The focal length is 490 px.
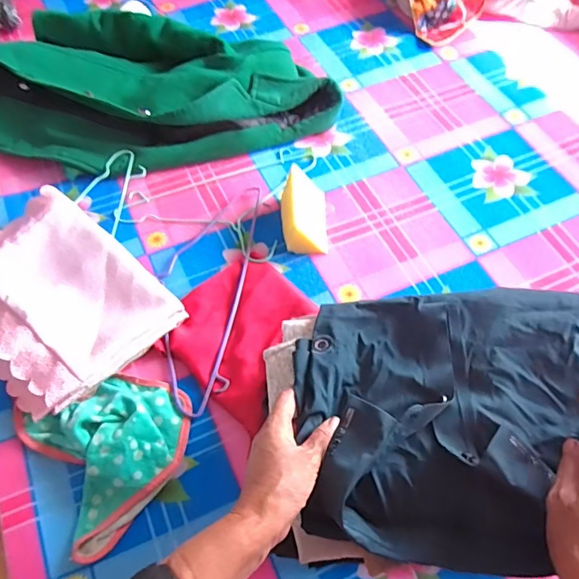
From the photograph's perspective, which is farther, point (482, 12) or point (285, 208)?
point (482, 12)

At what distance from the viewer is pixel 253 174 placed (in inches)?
36.36

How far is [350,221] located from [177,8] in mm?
773

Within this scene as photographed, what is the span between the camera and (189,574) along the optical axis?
12.79 inches

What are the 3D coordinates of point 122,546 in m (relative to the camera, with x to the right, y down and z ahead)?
(-0.206, 0.318, 0.580)

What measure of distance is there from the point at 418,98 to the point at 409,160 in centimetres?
18.4

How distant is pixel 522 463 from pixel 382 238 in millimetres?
505

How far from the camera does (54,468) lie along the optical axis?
0.619m

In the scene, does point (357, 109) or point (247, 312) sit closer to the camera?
point (247, 312)

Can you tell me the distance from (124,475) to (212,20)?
3.432 feet

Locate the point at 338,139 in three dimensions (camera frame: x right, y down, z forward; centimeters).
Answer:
(9.6, -28.8, 97.3)

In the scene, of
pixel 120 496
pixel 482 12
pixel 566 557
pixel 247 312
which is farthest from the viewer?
pixel 482 12

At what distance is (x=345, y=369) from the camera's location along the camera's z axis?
46.8 centimetres

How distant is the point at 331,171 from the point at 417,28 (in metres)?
0.471

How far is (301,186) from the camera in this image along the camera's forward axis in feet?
2.759

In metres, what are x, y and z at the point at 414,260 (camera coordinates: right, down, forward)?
(0.207, -0.047, 0.816)

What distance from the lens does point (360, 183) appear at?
91.5 cm

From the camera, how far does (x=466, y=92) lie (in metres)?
1.040

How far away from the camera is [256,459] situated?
397 mm

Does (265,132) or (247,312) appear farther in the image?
(265,132)

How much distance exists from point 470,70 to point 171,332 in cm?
84.7

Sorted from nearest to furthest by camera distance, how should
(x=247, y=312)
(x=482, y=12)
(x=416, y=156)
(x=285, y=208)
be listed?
(x=247, y=312)
(x=285, y=208)
(x=416, y=156)
(x=482, y=12)

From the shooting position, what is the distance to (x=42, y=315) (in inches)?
27.18
